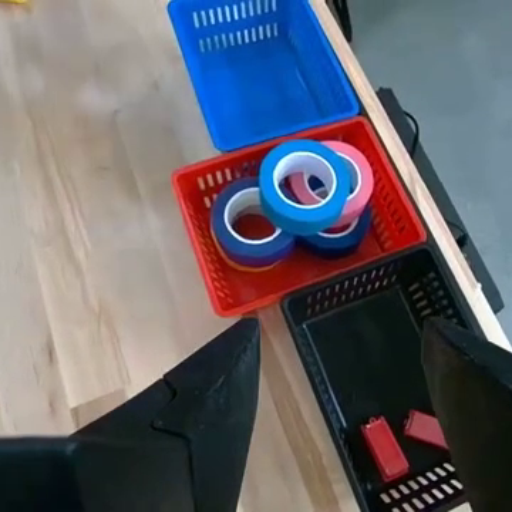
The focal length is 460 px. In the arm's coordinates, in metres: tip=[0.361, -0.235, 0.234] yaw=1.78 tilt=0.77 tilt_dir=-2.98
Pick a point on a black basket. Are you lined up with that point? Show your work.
Black basket: pixel (357, 315)
Going straight down, the gripper lands at: (304, 413)
Offset right in the image ≈ 0.039 m
Offset up in the image ≈ 0.070 m
Image right, in the arm's axes = (cos(yaw), sin(yaw)) = (cos(1.78), sin(1.78)) = (-0.208, 0.978)
Image up, in the arm's axes = (-sin(yaw), cos(yaw)) = (-0.978, -0.208)
Move = offset right × image right + offset up × image up = 0.039 × (-0.208, 0.978) + 0.070 × (-0.978, -0.208) = (-0.077, 0.024) m
New position = tip + move = (0.361, -0.235) + (-0.077, 0.024) = (0.284, -0.211) m
Length of the move = √((-0.077)² + 0.024²) = 0.081 m
Lined up (within 0.02 m)? 0.081 ≥ 0.02, so no
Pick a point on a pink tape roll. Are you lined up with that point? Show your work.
Pink tape roll: pixel (363, 178)
Going straight down, the gripper lands at: (304, 413)
Offset right in the image ≈ 0.039 m
Offset up in the image ≈ 0.159 m
Image right, in the arm's axes = (cos(yaw), sin(yaw)) = (cos(1.78), sin(1.78)) = (-0.208, 0.978)
Image up, in the arm's axes = (-sin(yaw), cos(yaw)) = (-0.978, -0.208)
Move = offset right × image right + offset up × image up = 0.039 × (-0.208, 0.978) + 0.159 × (-0.978, -0.208) = (-0.164, 0.005) m
New position = tip + move = (0.361, -0.235) + (-0.164, 0.005) = (0.197, -0.230) m
Length of the move = √((-0.164)² + 0.005²) = 0.164 m
Lined up (within 0.02 m)? 0.164 ≥ 0.02, so no
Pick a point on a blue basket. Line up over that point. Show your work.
Blue basket: pixel (265, 71)
Going straight down, the gripper lands at: (304, 413)
Offset right in the image ≈ -0.040 m
Offset up in the image ≈ 0.299 m
Image right, in the arm's axes = (cos(yaw), sin(yaw)) = (cos(1.78), sin(1.78)) = (-0.208, 0.978)
Image up, in the arm's axes = (-sin(yaw), cos(yaw)) = (-0.978, -0.208)
Move = offset right × image right + offset up × image up = -0.040 × (-0.208, 0.978) + 0.299 × (-0.978, -0.208) = (-0.284, -0.101) m
New position = tip + move = (0.361, -0.235) + (-0.284, -0.101) = (0.077, -0.336) m
Length of the move = √((-0.284)² + (-0.101)²) = 0.301 m
Already lined up (within 0.02 m)? 0.301 ≥ 0.02, so no
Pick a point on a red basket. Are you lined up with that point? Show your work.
Red basket: pixel (221, 171)
Going straight down, the gripper lands at: (304, 413)
Offset right in the image ≈ -0.065 m
Offset up in the image ≈ 0.164 m
Image right, in the arm's axes = (cos(yaw), sin(yaw)) = (cos(1.78), sin(1.78)) = (-0.208, 0.978)
Image up, in the arm's axes = (-sin(yaw), cos(yaw)) = (-0.978, -0.208)
Move = offset right × image right + offset up × image up = -0.065 × (-0.208, 0.978) + 0.164 × (-0.978, -0.208) = (-0.147, -0.098) m
New position = tip + move = (0.361, -0.235) + (-0.147, -0.098) = (0.214, -0.333) m
Length of the move = √((-0.147)² + (-0.098)²) = 0.177 m
Lined up (within 0.02 m)? 0.177 ≥ 0.02, so no
